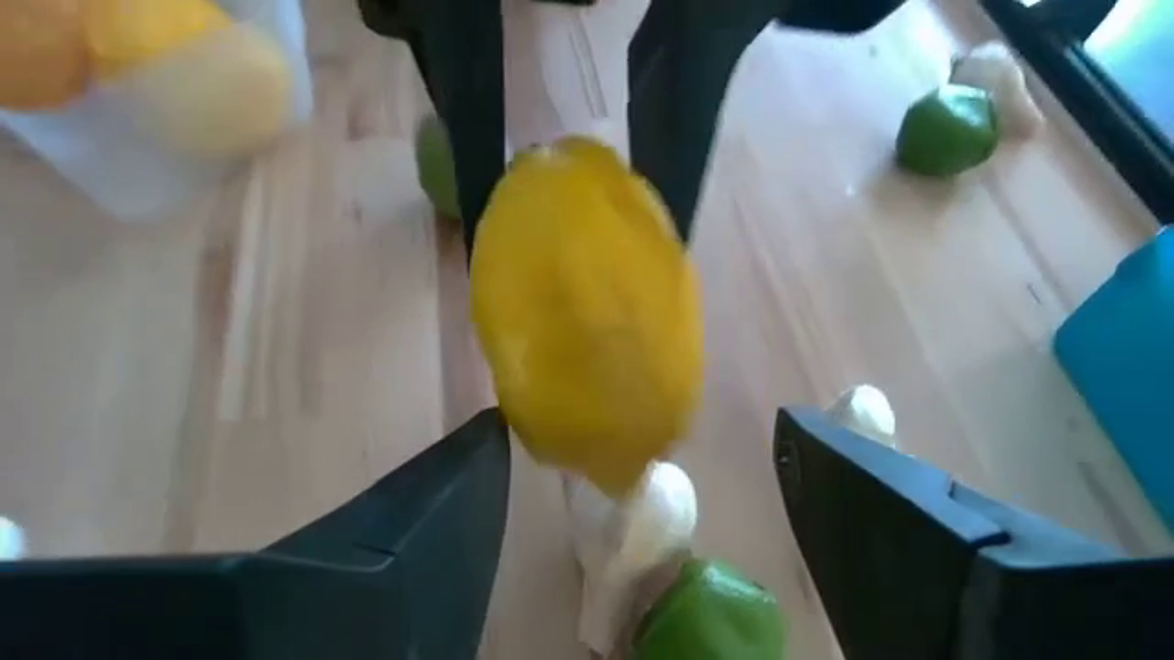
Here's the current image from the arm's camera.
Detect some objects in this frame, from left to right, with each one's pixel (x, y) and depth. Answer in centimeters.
white plastic container: [110, 143]; 23.3 cm
white garlic bulb: [617, 543]; 18.8 cm
green lime: [712, 611]; 17.6 cm
white garlic bulb: [866, 411]; 22.2 cm
green lime: [952, 129]; 31.4 cm
white garlic bulb: [989, 66]; 34.4 cm

